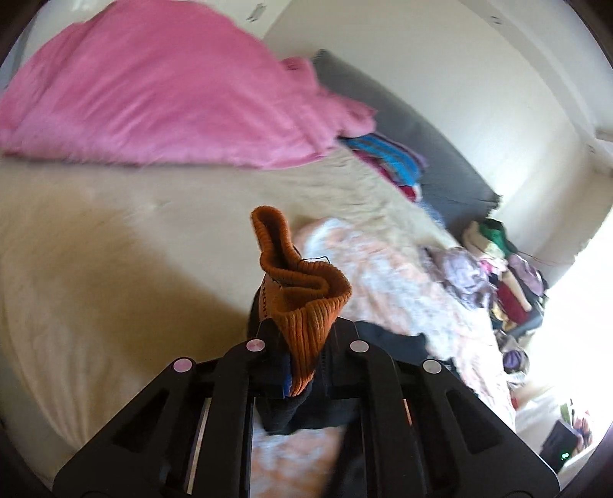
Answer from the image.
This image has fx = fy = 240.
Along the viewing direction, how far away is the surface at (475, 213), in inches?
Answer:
The surface at (475, 213) sits about 69.1 in away.
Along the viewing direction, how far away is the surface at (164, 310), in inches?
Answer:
The surface at (164, 310) sits about 8.3 in away.
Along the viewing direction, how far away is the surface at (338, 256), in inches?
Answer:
The surface at (338, 256) sits about 18.7 in away.
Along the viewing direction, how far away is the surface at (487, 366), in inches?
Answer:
The surface at (487, 366) sits about 21.6 in away.
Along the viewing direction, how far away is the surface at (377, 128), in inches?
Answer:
The surface at (377, 128) sits about 69.2 in away.
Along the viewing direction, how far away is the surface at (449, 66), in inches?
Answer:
The surface at (449, 66) sits about 57.2 in away.
